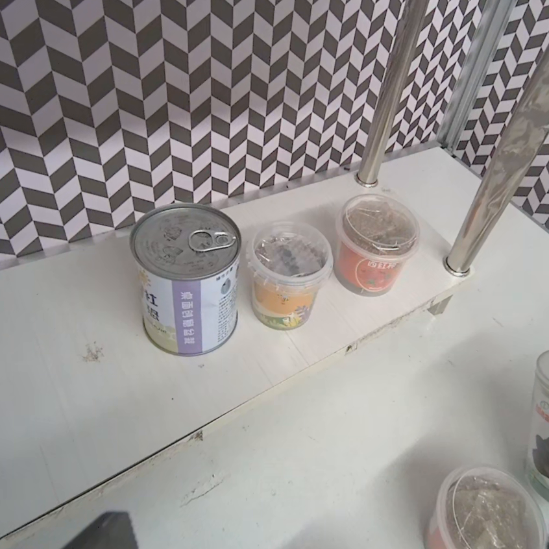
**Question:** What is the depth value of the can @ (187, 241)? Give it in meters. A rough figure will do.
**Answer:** About 0.31 m.

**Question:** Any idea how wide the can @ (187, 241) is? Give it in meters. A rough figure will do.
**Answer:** About 0.06 m.

